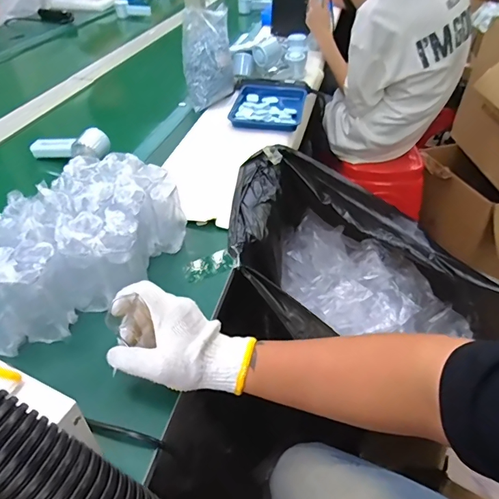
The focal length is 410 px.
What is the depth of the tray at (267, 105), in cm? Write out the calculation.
Endpoints: (233, 105), (303, 110)
True size ≈ 16.9 cm
Size in the image = √((303 - 233)² + (110 - 105)²) = 70 px
Distance = focal length × true size / size in the image = 410 × 16.9 / 70 = 99.0 cm
